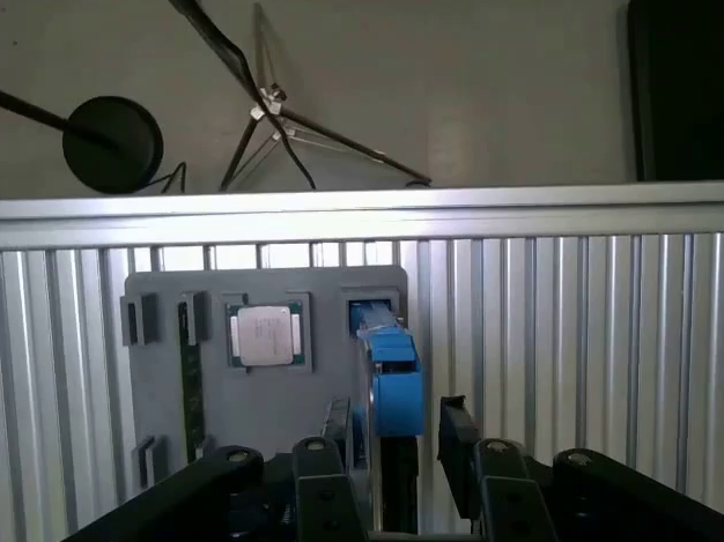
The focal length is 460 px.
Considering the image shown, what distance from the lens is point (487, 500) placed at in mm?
86

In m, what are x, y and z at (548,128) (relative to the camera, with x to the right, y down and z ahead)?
(0.465, -0.354, 1.143)

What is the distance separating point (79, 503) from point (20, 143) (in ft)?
3.718

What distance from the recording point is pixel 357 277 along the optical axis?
1.100ft

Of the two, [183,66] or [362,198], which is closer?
[362,198]

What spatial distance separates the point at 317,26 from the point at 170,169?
1.656 ft

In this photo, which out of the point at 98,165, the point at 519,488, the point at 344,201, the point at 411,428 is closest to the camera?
the point at 519,488

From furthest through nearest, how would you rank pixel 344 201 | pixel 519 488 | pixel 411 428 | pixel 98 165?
pixel 98 165 → pixel 344 201 → pixel 411 428 → pixel 519 488

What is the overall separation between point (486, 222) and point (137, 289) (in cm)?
26.1

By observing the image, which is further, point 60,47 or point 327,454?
point 60,47

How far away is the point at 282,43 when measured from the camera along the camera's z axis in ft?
3.659

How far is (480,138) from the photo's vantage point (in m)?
1.138

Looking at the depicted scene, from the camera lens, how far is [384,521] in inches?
7.38

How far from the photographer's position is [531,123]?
1141 millimetres

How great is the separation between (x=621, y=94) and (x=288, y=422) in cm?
120.9

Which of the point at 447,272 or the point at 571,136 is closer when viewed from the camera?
the point at 447,272

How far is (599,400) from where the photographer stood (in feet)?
1.131

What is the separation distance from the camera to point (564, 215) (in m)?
0.344

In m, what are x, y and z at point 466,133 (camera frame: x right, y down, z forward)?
(0.258, -0.340, 1.137)

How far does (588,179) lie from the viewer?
115.5cm

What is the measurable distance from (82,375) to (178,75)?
3.325ft

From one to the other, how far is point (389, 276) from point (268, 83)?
3.095 ft

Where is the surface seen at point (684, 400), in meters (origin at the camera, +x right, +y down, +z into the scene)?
(0.246, 0.099, 0.345)
